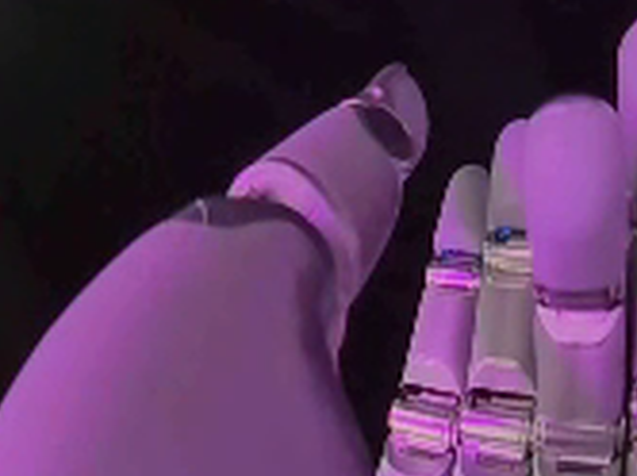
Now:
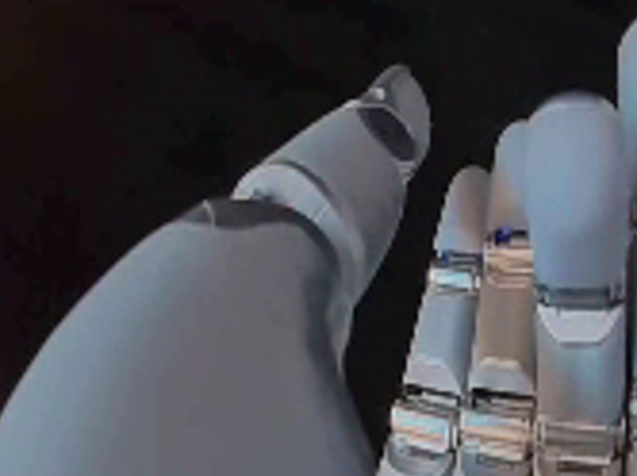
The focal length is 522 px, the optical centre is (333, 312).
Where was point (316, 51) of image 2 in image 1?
[331, 15]
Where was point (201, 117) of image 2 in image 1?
[216, 86]
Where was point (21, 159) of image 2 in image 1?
[35, 139]
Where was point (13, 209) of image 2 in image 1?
[29, 189]
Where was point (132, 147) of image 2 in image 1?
[148, 121]
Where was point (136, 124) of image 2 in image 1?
[151, 98]
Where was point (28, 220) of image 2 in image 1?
[45, 200]
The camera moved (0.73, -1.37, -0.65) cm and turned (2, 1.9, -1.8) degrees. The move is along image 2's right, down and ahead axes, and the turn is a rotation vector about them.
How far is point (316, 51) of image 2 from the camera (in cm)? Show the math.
Same point in image 1: (331, 15)
Lens distortion: too large to triangulate
Depth by eye ≈ 70.7 cm
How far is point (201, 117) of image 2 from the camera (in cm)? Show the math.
Same point in image 1: (216, 86)
Lens distortion: too large to triangulate
Depth by eye ≈ 70.0 cm
